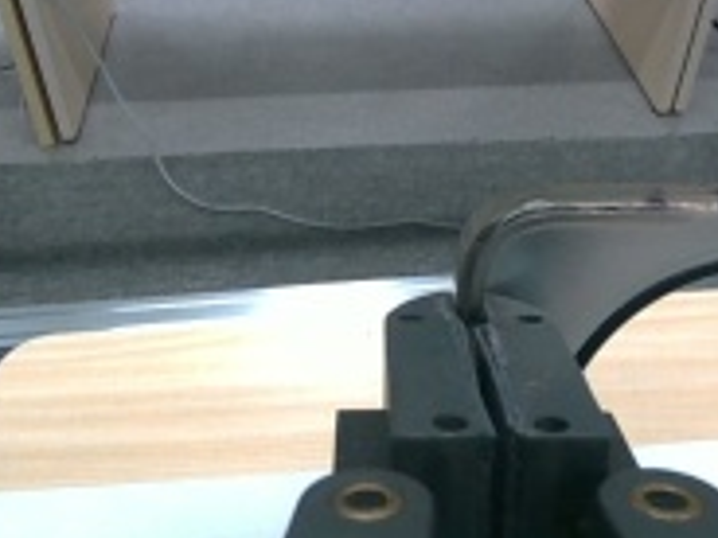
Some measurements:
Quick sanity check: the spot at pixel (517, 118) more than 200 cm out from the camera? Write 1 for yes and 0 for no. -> 0
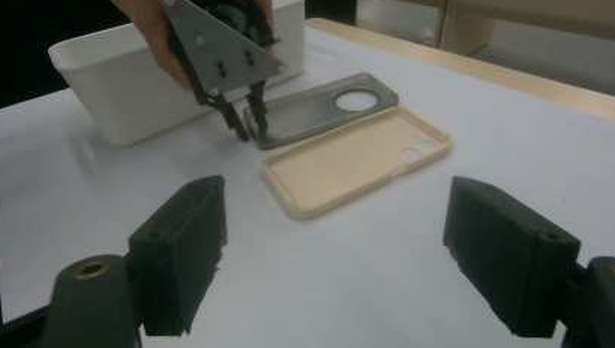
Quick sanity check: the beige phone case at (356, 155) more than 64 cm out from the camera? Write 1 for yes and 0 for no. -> 0
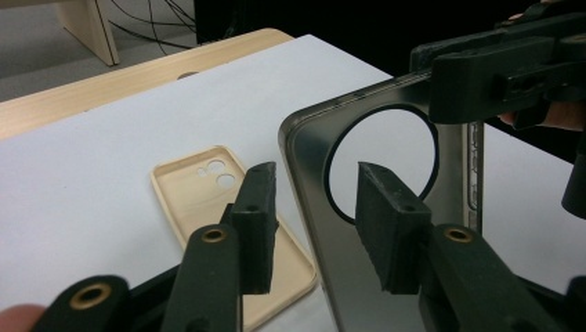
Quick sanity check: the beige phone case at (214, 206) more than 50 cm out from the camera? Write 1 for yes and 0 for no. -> 0
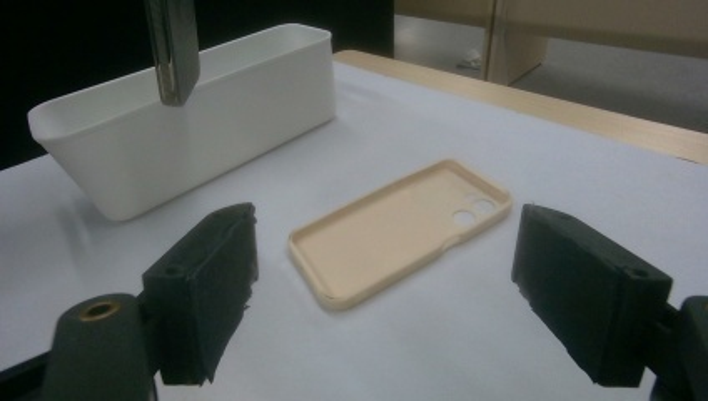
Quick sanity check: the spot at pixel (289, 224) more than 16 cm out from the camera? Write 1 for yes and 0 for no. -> 1
